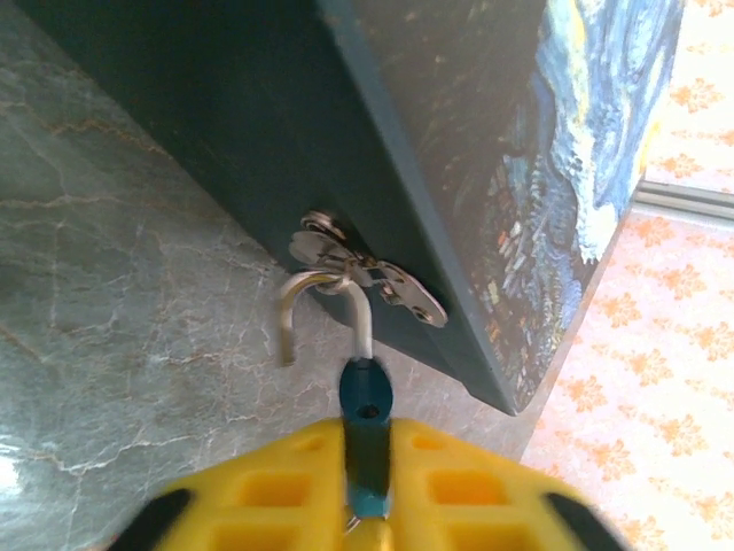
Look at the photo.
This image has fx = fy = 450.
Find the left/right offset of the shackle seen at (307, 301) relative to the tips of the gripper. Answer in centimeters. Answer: 2.1 centimeters left
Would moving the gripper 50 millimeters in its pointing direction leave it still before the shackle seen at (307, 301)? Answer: yes
